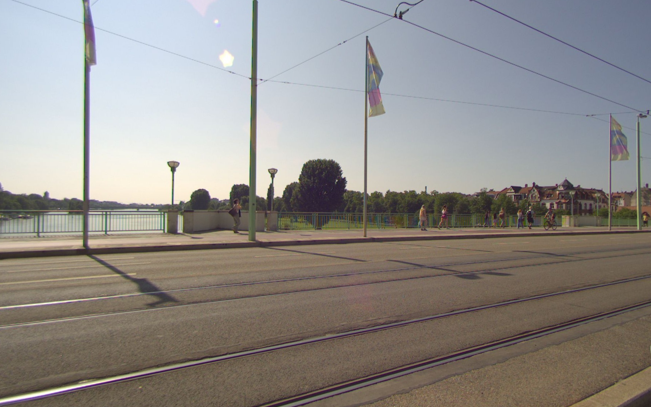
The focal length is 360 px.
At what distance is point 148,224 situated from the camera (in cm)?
1745

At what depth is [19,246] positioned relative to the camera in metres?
11.2

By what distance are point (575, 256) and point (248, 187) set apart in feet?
39.3

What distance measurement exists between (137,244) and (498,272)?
11.5 meters

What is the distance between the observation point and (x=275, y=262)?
367 inches

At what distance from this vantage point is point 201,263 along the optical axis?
359 inches

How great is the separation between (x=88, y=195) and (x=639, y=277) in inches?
626

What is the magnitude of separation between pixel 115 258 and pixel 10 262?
249 cm

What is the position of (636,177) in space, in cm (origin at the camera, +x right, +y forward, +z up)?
(3015, 3481, 243)

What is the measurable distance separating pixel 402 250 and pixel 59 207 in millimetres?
14783

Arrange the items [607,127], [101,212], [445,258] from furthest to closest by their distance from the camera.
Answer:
[607,127], [101,212], [445,258]

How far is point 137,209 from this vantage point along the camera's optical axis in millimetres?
17211

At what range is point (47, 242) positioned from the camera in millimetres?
12457

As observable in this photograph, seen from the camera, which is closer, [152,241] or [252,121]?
[152,241]

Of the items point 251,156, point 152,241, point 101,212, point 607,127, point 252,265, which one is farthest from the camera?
point 607,127

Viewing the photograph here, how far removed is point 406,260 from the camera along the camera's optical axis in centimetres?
921

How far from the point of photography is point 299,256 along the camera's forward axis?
422 inches

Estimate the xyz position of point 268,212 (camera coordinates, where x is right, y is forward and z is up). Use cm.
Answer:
(-326, 2036, -52)

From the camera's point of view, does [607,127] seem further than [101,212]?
Yes

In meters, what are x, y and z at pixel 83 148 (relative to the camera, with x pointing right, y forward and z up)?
(-8.31, 12.17, 1.81)

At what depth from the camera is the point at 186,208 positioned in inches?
713

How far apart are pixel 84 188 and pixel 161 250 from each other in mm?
3383

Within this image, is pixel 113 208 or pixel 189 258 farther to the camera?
pixel 113 208
